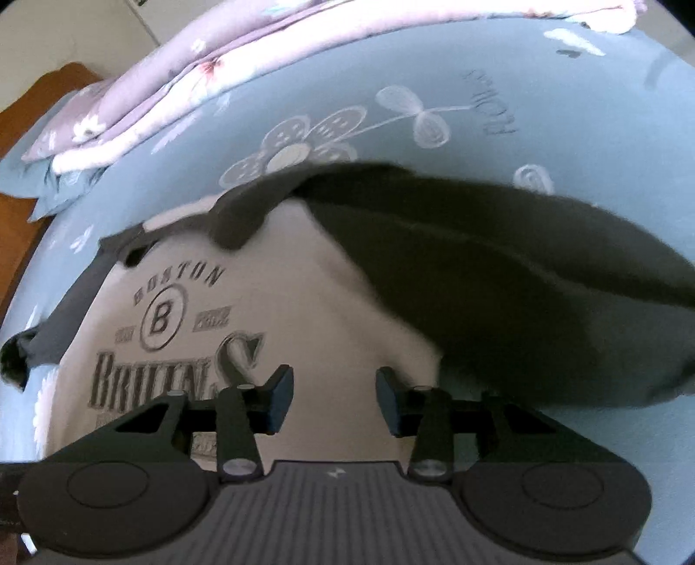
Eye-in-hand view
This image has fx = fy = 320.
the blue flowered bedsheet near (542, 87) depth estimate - 22.4 cm
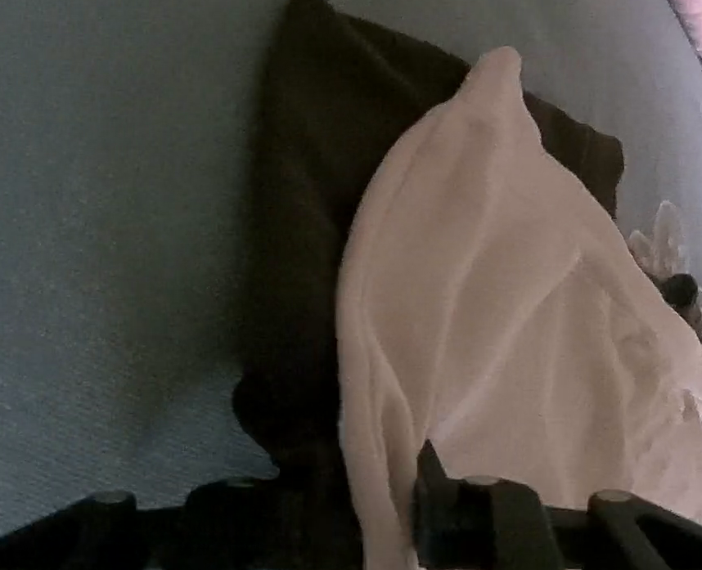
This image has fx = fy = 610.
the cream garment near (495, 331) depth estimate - 16.6 cm
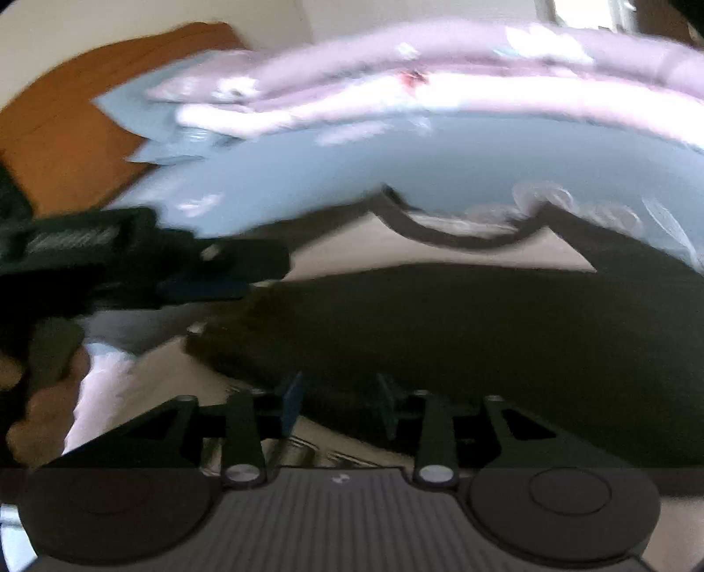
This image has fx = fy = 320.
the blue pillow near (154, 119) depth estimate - 83.5 cm
